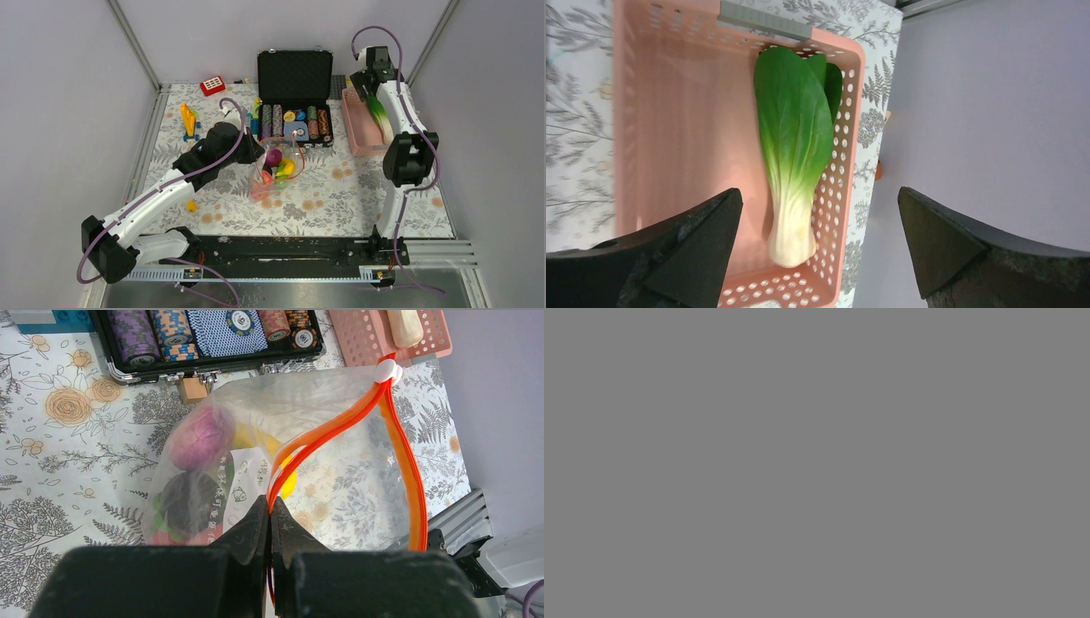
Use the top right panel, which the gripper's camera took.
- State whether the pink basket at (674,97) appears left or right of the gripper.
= left
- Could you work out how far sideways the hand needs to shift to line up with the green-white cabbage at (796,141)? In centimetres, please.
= left by 2.3
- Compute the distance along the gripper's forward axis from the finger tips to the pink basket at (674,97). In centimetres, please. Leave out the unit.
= 13.7
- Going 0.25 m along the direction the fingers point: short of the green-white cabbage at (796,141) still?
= No
